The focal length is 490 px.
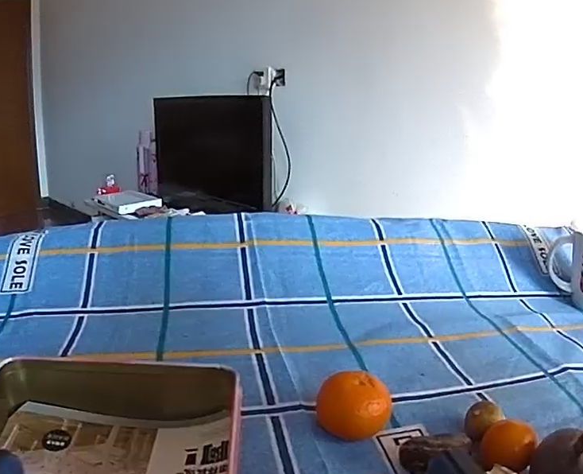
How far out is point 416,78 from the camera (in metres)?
1.430

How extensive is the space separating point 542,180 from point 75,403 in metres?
1.279

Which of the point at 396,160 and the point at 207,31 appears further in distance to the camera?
the point at 207,31

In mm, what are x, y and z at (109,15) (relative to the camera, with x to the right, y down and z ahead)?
(-1102, -1470, 2748)

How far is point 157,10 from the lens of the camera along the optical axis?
2.354m

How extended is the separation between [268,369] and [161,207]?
189.5 centimetres

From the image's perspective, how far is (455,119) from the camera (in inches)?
53.71

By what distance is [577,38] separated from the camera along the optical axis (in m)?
1.042

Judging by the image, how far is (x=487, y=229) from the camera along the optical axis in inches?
22.97

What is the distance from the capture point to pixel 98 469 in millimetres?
232

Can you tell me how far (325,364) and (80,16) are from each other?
353.9cm

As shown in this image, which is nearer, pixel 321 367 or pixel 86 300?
pixel 321 367

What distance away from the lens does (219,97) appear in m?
1.832

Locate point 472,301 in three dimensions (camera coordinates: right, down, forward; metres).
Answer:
(0.197, 0.063, 0.497)

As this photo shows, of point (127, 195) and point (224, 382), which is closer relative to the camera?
point (224, 382)

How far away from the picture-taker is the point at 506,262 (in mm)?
550

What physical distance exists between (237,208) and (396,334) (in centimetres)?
156.6

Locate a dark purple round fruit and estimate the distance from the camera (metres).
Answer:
(569, 471), 0.202 metres
